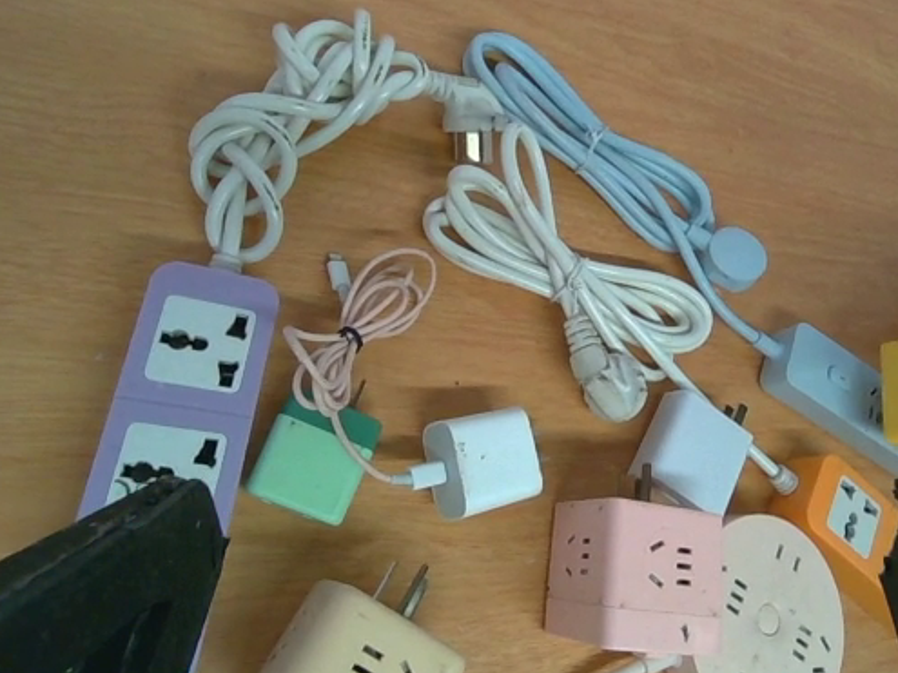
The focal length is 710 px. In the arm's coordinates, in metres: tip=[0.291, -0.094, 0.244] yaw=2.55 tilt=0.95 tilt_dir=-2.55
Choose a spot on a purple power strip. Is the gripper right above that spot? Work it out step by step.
Purple power strip: at (184, 401)
Where the gripper would land: (280, 549)
Error right in the image ≈ -0.046 m
Error up in the image ≈ 0.049 m
Image right, in the arm's axes = (cos(yaw), sin(yaw)) = (cos(2.55), sin(2.55)) = (-0.830, 0.558)
Image up, in the arm's axes = (-sin(yaw), cos(yaw)) = (-0.558, -0.830)
Move = error right · image right + error up · image up = -0.046 · (-0.830, 0.558) + 0.049 · (-0.558, -0.830) = (0.011, -0.066) m
Goal = tip + move = (0.291, -0.094) + (0.011, -0.066) = (0.302, -0.160) m
Length of the move = √(0.011² + (-0.066)²) = 0.067 m
Lined up (within 0.02 m)? 0.067 ≥ 0.02, so no
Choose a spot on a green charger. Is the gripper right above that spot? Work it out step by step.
Green charger: at (305, 474)
Where the gripper would land: (280, 549)
Error right in the image ≈ 0.002 m
Error up in the image ≈ 0.027 m
Image right, in the arm's axes = (cos(yaw), sin(yaw)) = (cos(2.55), sin(2.55)) = (-0.830, 0.558)
Image up, in the arm's axes = (-sin(yaw), cos(yaw)) = (-0.558, -0.830)
Move = error right · image right + error up · image up = 0.002 · (-0.830, 0.558) + 0.027 · (-0.558, -0.830) = (-0.017, -0.021) m
Goal = tip + move = (0.291, -0.094) + (-0.017, -0.021) = (0.274, -0.115) m
Length of the move = √((-0.017)² + (-0.021)²) = 0.027 m
Lined up (within 0.02 m)? 0.027 ≥ 0.02, so no
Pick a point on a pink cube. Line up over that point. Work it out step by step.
Pink cube: at (635, 566)
Where the gripper would land: (280, 549)
Error right in the image ≈ 0.133 m
Error up in the image ≈ -0.005 m
Image right, in the arm's axes = (cos(yaw), sin(yaw)) = (cos(2.55), sin(2.55)) = (-0.830, 0.558)
Image up, in the arm's axes = (-sin(yaw), cos(yaw)) = (-0.558, -0.830)
Move = error right · image right + error up · image up = 0.133 · (-0.830, 0.558) + (-0.005) · (-0.558, -0.830) = (-0.108, 0.078) m
Goal = tip + move = (0.291, -0.094) + (-0.108, 0.078) = (0.183, -0.016) m
Length of the move = √((-0.108)² + 0.078²) = 0.133 m
Already lined up (within 0.02 m)? 0.133 ≥ 0.02, so no
